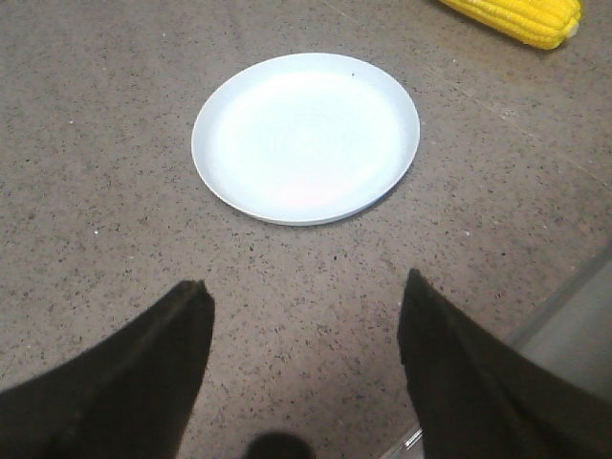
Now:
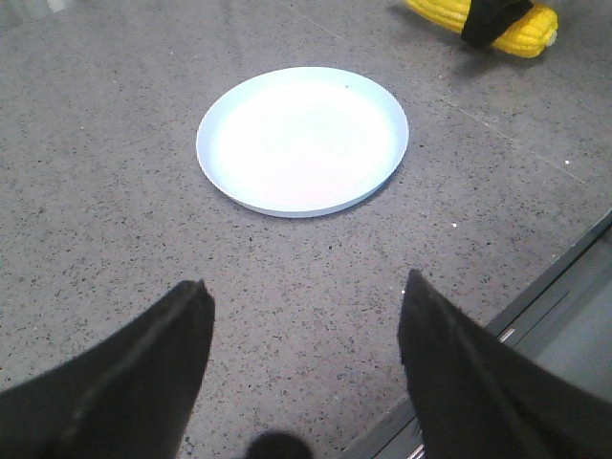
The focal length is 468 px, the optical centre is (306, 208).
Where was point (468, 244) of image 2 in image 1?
[481, 255]
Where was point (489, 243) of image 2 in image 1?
[503, 253]
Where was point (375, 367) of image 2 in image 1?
[382, 391]
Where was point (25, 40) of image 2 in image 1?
[9, 21]
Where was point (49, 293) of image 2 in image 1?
[42, 307]
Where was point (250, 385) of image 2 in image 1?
[251, 409]
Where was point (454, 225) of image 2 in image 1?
[467, 233]
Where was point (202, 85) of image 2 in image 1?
[197, 72]
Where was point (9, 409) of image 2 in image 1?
on the gripper
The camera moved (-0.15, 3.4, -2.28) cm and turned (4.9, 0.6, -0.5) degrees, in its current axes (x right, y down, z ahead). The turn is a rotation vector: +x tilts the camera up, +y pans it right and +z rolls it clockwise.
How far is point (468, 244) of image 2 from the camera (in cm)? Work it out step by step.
In image 1: (481, 255)
Lens distortion: small
Without the rotation = (481, 255) rotated by (-4.9, -0.6, 0.5) degrees = (477, 297)
Disparity in y = 297 - 244 = 53 px
Pixels from centre = 297 - 208 = 89 px
Depth = (focal length * move down - pixels from centre * move ahead) / disparity = (468 * 3.4 - 89 * (-2.28)) / 53 = (1591.2 - (-202.92)) / 53 = 1794.12 / 53 = 33.9 cm
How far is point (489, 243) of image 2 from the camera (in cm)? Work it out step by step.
In image 1: (503, 253)
Lens distortion: small
Without the rotation = (503, 253) rotated by (-4.9, -0.6, 0.5) degrees = (499, 295)
Disparity in y = 295 - 243 = 52 px
Pixels from centre = 295 - 208 = 87 px
Depth = (focal length * move down - pixels from centre * move ahead) / disparity = (468 * 3.4 - 87 * (-2.28)) / 52 = (1591.2 - (-198.36)) / 52 = 1789.56 / 52 = 34.4 cm
